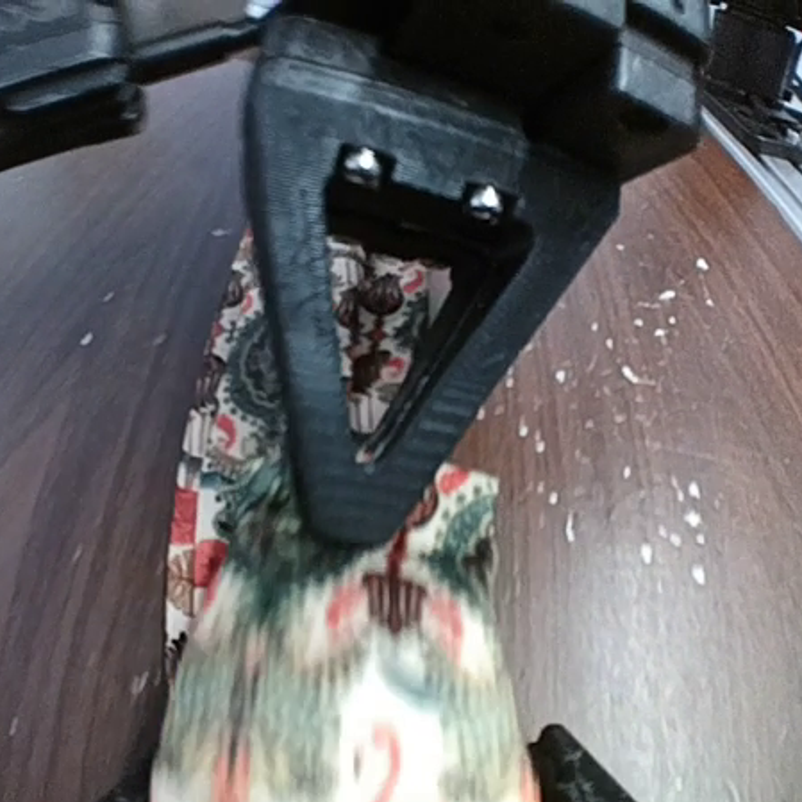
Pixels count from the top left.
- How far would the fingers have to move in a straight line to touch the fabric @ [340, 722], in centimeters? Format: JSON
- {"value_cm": 3.1}
